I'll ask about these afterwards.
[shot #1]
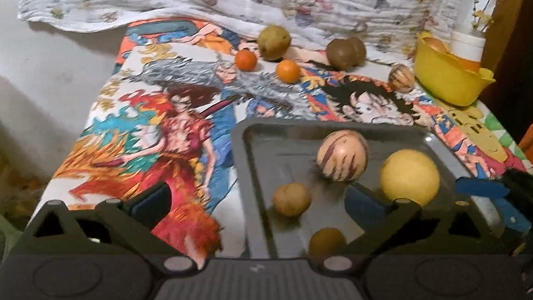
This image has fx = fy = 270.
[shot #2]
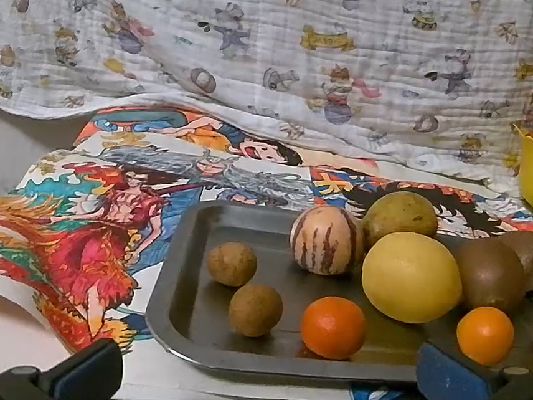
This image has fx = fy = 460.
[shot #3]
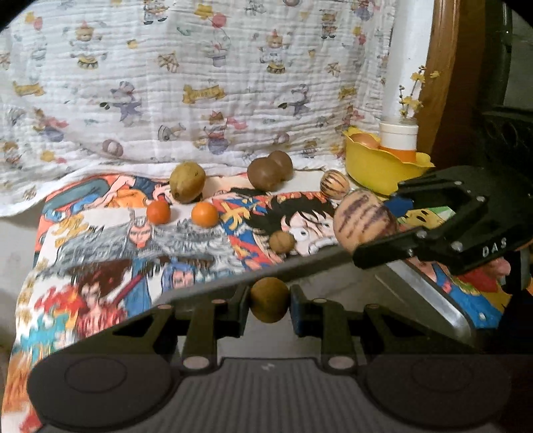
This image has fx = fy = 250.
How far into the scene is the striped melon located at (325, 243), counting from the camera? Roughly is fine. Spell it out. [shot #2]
twelve inches
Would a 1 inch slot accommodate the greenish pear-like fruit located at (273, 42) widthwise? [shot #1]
no
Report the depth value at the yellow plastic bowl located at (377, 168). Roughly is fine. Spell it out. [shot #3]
seventeen inches
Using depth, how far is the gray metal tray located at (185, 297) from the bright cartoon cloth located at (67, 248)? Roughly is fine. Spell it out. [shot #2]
four inches
